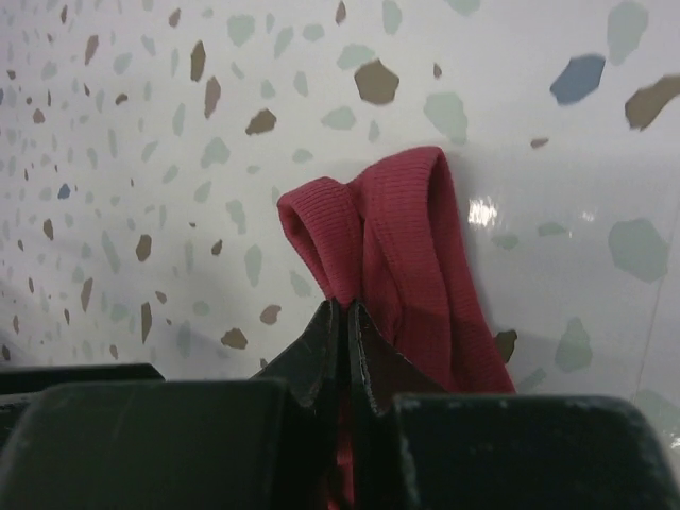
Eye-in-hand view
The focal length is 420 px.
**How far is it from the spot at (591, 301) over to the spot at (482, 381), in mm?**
43 mm

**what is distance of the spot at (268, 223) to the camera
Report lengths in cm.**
19.6 cm

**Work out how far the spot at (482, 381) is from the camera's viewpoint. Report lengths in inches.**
5.5 in

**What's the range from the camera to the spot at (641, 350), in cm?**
12.0 cm

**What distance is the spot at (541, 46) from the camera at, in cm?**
13.1 cm

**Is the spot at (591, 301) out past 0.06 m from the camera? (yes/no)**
Yes

